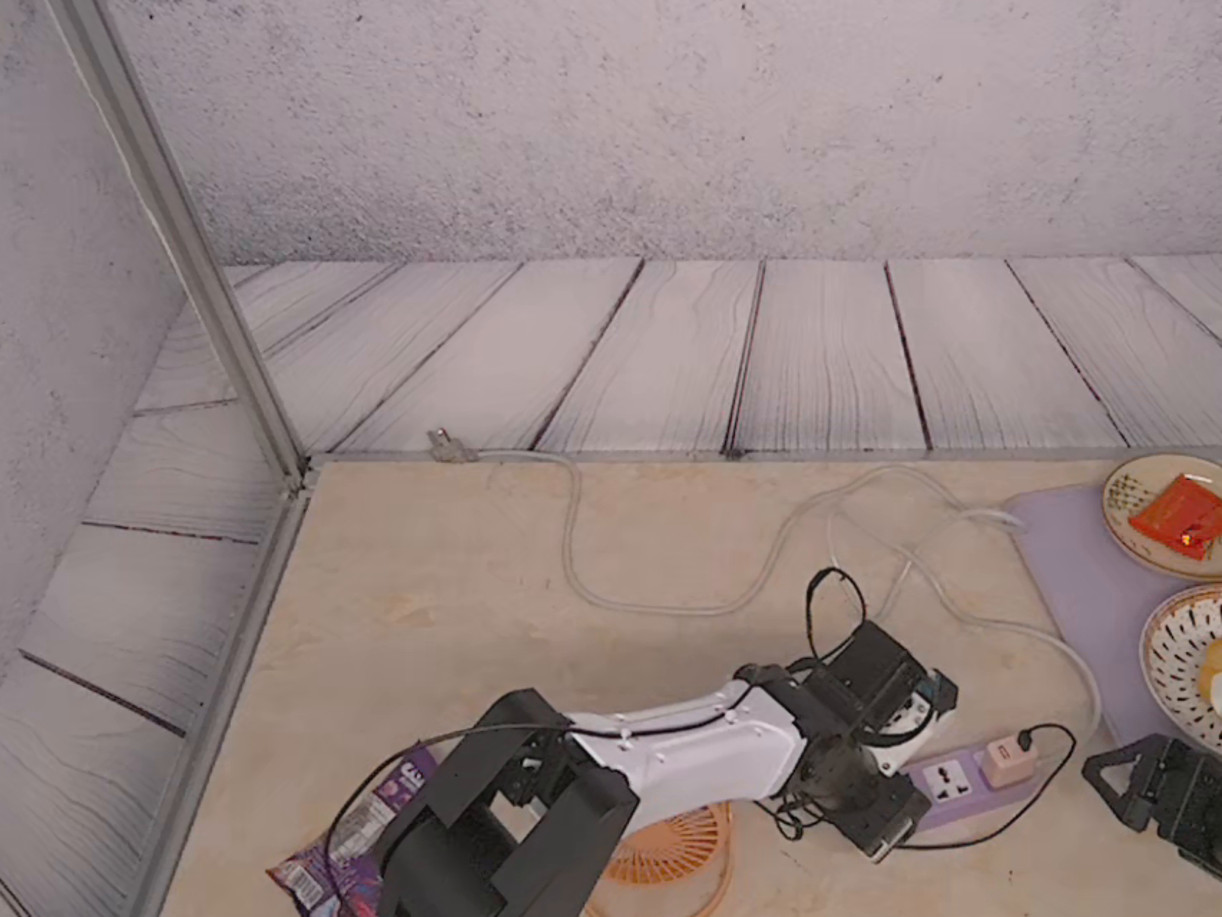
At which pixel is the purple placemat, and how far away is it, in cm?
(1100, 599), 109.3 cm
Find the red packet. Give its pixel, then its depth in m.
(1189, 513), 1.143 m
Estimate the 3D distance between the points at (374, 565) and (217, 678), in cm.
19.0
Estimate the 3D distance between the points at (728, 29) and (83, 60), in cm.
53.2
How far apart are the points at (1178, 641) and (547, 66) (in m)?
0.786
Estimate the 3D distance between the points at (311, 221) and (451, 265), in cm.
13.5
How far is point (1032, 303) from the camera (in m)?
1.115
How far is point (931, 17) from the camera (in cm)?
90.3
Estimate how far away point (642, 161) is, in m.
1.000
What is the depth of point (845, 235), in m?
1.053
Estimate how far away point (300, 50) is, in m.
0.922
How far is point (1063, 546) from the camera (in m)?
1.153
